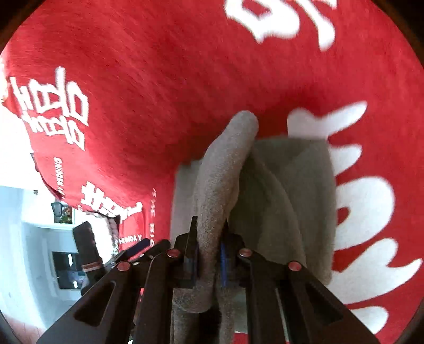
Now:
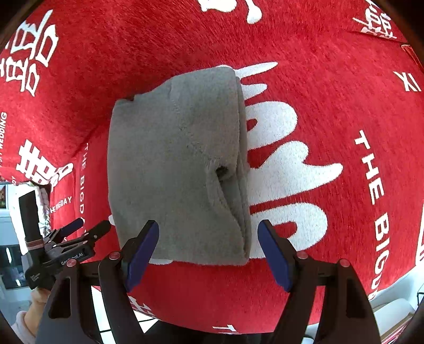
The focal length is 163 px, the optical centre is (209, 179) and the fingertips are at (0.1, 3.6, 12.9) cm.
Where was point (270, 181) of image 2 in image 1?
[350, 286]
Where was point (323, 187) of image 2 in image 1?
[396, 289]
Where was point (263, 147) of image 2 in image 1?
[351, 248]
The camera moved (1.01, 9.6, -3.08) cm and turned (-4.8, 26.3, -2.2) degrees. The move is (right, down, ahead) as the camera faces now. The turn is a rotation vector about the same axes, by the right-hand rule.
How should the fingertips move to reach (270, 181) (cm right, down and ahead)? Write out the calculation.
Match in image 1: (350, 286)
Lens distortion: too large to triangulate
Estimated depth ≈ 17.3 cm
Right of the camera ≈ 6.8 cm
Down from the camera ≈ 0.3 cm
Offset = (right, down, depth) - fingertips = (6.8, 0.3, 17.3) - (0.1, 3.6, 12.9) = (6.7, -3.3, 4.4) cm
Would closing now pinch that exact spot? no
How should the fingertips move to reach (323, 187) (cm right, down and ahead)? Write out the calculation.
Match in image 1: (396, 289)
Lens distortion: too large to triangulate
Estimated depth ≈ 15.1 cm
Right of the camera ≈ 12.8 cm
Down from the camera ≈ 0.9 cm
Offset = (right, down, depth) - fingertips = (12.8, 0.9, 15.1) - (0.1, 3.6, 12.9) = (12.7, -2.7, 2.2) cm
Would closing now pinch that exact spot? no
